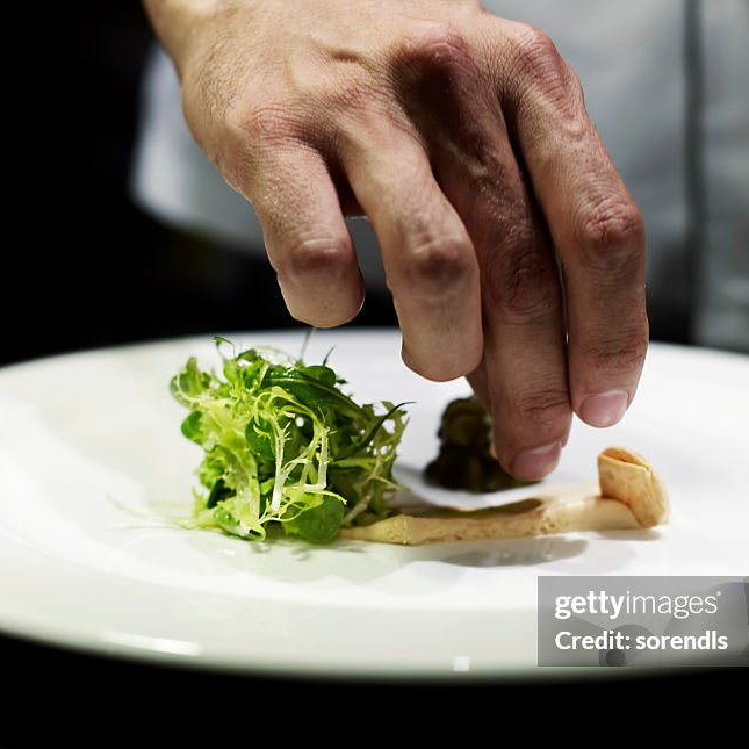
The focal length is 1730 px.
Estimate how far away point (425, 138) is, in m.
0.40
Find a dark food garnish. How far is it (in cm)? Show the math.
Position in the image: (468, 452)
Edges: (453, 401), (480, 491)
Span in the image = sqrt((480 - 453)**2 + (491 - 401)**2) = 94 px
Real span ~ 2.5 cm
Depth = focal length * real span / span in the image = 1730 * 2.5 / 94 = 46.0 cm
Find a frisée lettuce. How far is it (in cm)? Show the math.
Position in the image: (286, 447)
Edges: (170, 390), (390, 495)
Span in the image = sqrt((390 - 170)**2 + (495 - 390)**2) = 244 px
Real span ~ 5.8 cm
Depth = focal length * real span / span in the image = 1730 * 5.8 / 244 = 41.1 cm
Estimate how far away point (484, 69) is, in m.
0.40
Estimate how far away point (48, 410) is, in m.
0.48
